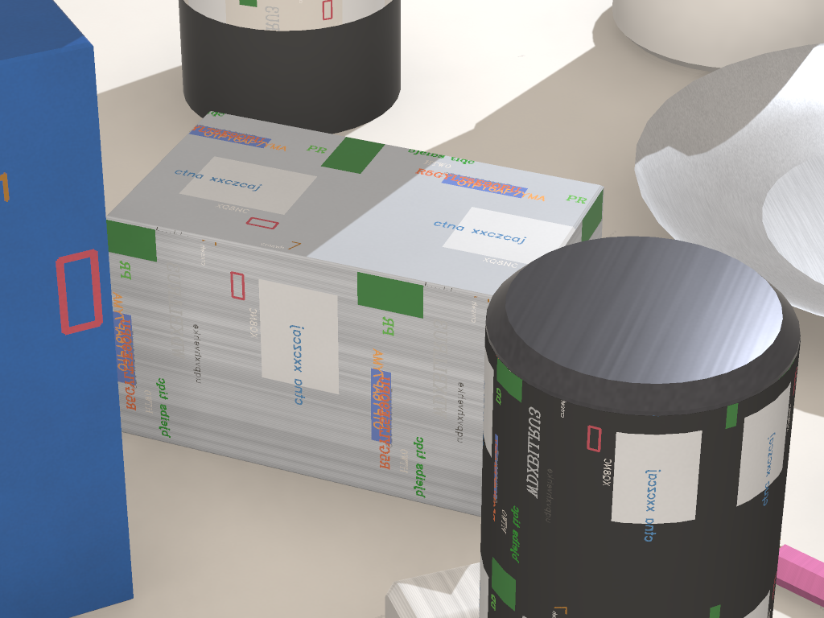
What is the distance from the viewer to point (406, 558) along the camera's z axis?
0.649 m

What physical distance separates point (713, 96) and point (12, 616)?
0.323 meters

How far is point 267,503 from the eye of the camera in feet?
2.195

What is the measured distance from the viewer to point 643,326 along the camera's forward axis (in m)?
0.518

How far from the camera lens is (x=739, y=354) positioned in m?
0.509

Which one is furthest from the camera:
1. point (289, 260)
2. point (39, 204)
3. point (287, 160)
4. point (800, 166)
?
point (800, 166)

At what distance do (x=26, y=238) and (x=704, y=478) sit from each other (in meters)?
0.166

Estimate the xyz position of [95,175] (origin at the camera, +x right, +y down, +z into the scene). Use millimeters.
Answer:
(-72, -30, 567)

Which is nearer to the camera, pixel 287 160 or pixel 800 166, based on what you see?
pixel 287 160

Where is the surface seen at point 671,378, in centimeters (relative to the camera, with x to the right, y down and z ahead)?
(5.2, 1.4, 50.1)

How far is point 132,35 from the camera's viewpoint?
2.981 feet

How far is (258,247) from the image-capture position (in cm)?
64.6

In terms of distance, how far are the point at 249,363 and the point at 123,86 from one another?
0.770 ft

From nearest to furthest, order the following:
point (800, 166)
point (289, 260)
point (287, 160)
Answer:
point (289, 260) → point (287, 160) → point (800, 166)

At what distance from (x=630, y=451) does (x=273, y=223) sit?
180 millimetres

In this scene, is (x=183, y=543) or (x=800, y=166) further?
(x=800, y=166)

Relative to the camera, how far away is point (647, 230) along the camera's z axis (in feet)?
2.596

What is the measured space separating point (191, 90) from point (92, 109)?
29.9cm

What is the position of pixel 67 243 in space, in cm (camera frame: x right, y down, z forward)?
(-7.9, -1.5, 57.3)

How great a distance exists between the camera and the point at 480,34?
91.0 centimetres

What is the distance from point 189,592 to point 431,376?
83 millimetres

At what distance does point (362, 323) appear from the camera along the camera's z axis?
0.645m
